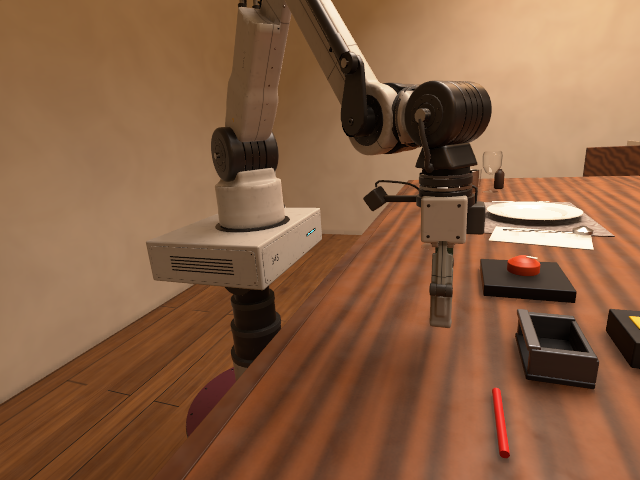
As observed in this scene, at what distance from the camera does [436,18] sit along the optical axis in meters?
3.015

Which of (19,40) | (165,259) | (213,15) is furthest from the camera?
(213,15)

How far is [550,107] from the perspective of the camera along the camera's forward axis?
293.0 centimetres

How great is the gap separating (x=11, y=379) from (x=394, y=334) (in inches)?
74.93

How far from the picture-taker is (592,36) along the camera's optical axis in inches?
107.13

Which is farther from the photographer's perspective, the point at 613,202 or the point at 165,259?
the point at 613,202

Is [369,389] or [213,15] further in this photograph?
[213,15]

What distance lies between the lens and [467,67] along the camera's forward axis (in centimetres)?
304.1

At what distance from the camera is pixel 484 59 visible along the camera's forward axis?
298.6 centimetres

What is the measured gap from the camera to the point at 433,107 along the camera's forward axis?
411 mm

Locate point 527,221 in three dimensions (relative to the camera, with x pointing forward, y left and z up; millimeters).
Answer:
(1101, -612, 55)

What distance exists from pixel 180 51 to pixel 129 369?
207.5 cm

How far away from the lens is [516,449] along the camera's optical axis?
1.165 feet

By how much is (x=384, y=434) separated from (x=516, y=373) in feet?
0.640

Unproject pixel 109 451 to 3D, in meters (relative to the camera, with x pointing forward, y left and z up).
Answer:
(1.332, 0.750, -0.754)

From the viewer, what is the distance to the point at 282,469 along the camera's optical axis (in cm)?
35.1

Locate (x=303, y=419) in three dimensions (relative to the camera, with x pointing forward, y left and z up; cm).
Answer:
(41.0, 1.8, -19.7)

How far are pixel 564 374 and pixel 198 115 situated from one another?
2.844 meters

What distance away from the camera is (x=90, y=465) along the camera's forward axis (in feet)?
4.196

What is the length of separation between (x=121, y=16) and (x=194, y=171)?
101.4 centimetres

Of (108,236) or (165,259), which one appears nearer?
(165,259)

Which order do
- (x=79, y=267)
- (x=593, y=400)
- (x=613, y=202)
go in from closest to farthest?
(x=593, y=400) < (x=613, y=202) < (x=79, y=267)

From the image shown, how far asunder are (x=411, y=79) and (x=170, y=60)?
1.928m
